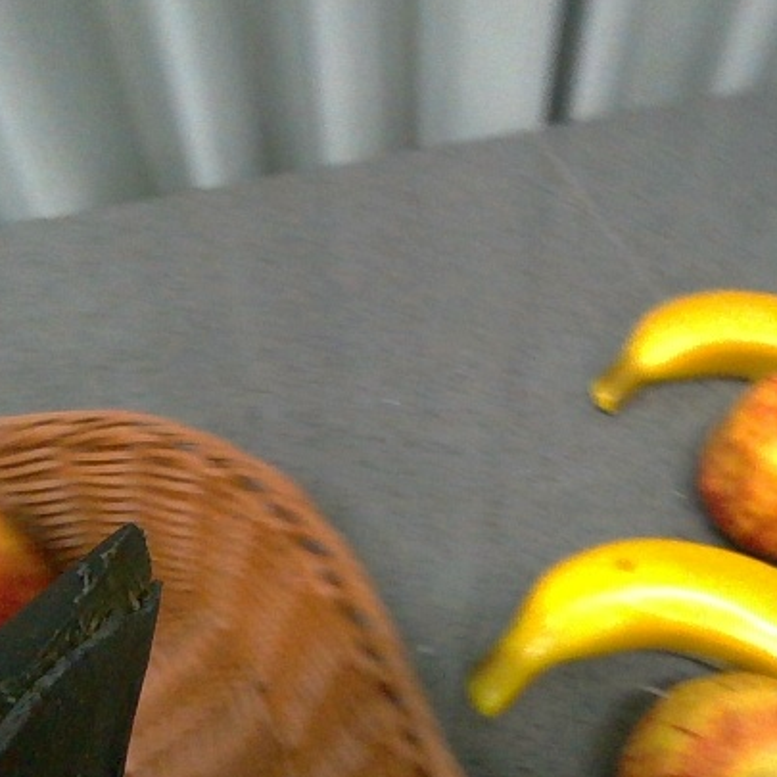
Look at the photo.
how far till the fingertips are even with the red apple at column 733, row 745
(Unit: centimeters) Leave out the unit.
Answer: 4.9
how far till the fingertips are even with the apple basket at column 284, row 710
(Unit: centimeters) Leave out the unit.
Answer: 8.1
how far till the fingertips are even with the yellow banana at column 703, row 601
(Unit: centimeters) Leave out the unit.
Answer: 10.9
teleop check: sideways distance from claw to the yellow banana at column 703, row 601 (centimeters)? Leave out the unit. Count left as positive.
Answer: -10.0
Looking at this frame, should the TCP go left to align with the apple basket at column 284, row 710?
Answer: yes
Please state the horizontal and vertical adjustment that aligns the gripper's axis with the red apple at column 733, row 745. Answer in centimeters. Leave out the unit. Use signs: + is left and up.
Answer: (-8.5, -12.0)
